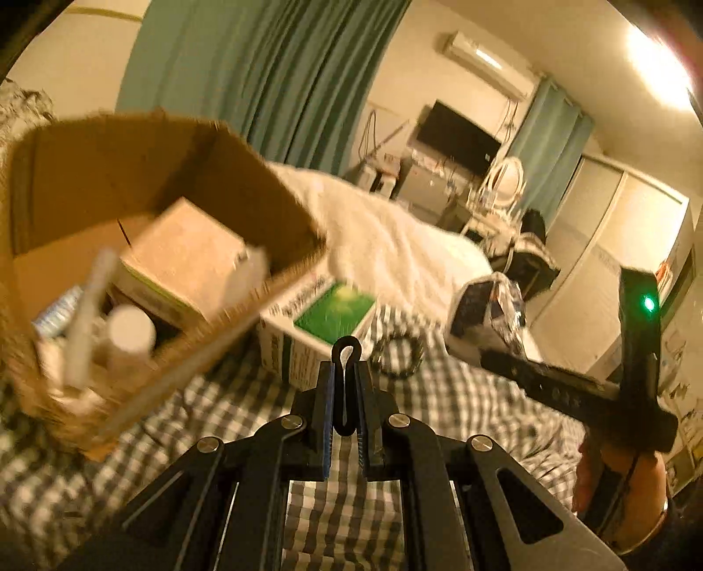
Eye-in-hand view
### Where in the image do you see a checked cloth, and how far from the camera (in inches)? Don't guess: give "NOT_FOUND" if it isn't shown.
462,417, 10.0in

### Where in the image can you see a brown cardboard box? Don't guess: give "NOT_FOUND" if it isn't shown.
132,211

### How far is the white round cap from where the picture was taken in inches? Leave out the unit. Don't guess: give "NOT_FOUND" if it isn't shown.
5.0

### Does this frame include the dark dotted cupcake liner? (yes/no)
no

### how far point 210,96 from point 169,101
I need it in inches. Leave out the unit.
16.5

